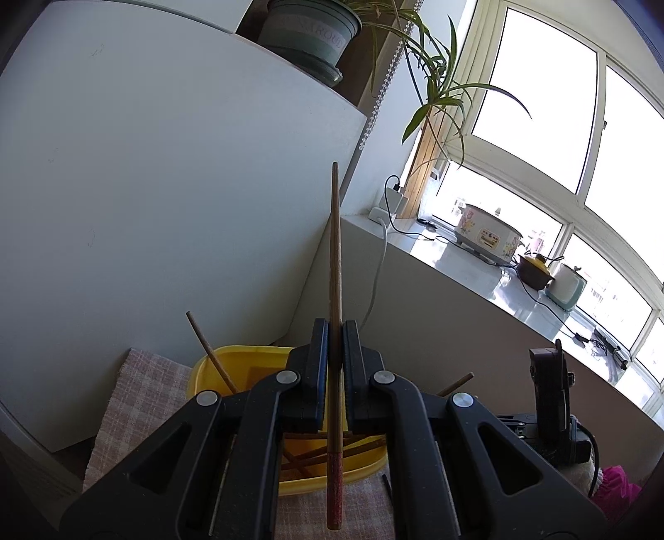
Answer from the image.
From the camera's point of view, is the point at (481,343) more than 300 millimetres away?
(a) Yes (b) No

a

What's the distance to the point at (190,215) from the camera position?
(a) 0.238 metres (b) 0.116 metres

a

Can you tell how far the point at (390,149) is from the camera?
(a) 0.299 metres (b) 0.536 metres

b

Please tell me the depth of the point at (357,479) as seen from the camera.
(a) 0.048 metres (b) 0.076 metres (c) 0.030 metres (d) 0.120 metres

d

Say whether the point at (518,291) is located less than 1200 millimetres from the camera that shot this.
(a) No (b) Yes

b

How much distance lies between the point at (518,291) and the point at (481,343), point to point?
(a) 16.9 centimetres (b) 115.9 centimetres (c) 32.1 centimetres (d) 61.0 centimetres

c

